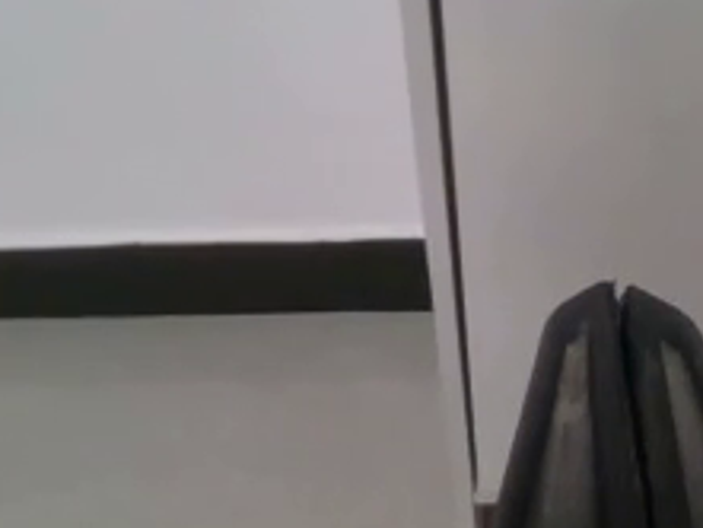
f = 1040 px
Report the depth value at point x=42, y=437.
Around 84 cm.
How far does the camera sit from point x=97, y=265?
Around 87 cm.
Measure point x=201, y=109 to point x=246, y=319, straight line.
Around 19 cm.
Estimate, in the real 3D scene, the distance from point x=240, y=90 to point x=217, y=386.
Around 24 cm.
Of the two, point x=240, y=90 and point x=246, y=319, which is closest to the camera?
Point x=240, y=90.
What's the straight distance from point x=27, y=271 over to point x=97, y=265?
Around 6 cm.
